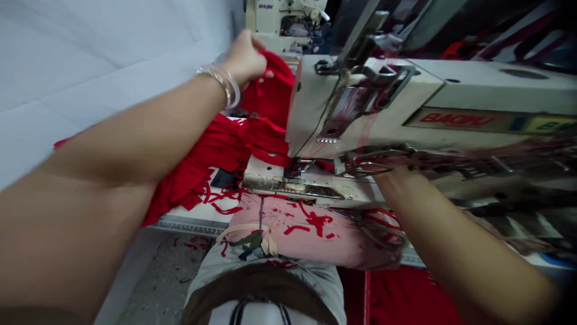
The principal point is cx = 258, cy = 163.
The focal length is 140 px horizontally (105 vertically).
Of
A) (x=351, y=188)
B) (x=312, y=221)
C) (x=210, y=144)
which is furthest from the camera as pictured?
(x=210, y=144)

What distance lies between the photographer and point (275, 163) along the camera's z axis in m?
0.29

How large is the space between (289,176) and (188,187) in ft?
0.73

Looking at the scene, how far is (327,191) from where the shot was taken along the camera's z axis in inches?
10.21

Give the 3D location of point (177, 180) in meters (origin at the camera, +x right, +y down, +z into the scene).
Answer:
(-0.179, 0.049, 0.310)

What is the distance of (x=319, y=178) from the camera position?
274 mm

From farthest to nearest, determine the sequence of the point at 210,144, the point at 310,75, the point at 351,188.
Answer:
the point at 210,144
the point at 351,188
the point at 310,75

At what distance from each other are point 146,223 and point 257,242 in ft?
0.80

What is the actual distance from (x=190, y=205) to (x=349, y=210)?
1.216 feet

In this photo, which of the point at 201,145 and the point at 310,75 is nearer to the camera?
the point at 310,75

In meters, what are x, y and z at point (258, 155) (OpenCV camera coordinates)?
(0.001, -0.023, 0.296)

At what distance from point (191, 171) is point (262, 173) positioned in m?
0.17

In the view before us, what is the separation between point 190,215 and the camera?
0.32 m

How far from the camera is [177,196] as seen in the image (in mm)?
304

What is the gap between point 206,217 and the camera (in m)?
0.31

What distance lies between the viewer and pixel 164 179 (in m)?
0.31

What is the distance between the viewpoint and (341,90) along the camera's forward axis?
0.327ft

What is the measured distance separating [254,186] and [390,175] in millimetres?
212

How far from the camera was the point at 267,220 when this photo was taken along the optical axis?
0.978 ft

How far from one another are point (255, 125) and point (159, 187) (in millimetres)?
274

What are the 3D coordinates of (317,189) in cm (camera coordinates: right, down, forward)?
(11.1, 6.4, 26.1)
